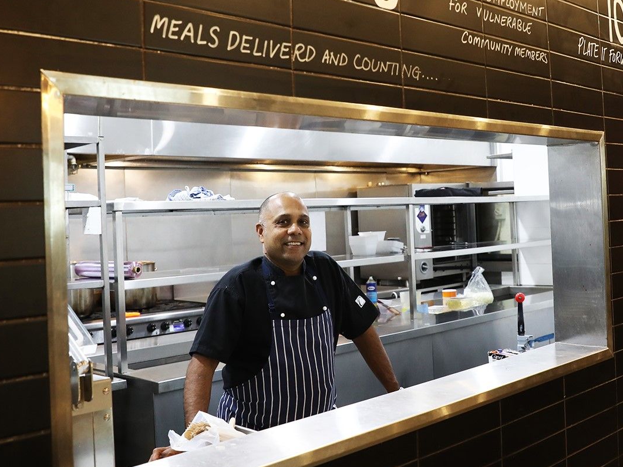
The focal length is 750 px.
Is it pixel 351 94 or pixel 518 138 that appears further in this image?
pixel 518 138

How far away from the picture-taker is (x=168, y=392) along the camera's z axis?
3.40 metres

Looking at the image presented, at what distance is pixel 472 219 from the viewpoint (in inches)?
231

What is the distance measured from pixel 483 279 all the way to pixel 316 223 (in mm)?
1212

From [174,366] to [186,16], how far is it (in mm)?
2556

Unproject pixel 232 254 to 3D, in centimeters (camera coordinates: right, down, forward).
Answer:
(-58, 15, 581)

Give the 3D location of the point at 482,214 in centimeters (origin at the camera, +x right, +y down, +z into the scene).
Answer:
(139, -15, 596)

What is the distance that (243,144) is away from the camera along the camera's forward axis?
5596mm

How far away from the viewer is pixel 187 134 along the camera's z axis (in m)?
5.33

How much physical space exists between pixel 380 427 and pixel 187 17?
3.07 feet

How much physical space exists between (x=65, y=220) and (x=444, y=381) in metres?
1.16

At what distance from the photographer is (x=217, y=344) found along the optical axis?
2481 millimetres

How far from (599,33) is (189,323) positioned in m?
2.99

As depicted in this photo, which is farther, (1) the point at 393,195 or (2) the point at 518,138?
(1) the point at 393,195

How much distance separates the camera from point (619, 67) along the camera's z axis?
96.0 inches

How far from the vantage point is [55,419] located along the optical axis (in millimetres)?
1228

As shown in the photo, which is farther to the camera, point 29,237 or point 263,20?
point 263,20

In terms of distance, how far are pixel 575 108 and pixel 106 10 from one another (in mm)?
1506

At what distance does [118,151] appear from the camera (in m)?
5.04

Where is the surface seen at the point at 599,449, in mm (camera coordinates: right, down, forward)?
(897, 673, 2300)

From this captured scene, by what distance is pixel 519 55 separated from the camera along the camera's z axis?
205cm

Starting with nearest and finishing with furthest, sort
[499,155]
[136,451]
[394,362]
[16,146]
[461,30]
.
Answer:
[16,146], [461,30], [136,451], [394,362], [499,155]

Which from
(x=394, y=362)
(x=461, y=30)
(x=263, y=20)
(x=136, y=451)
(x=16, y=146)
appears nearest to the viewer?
(x=16, y=146)
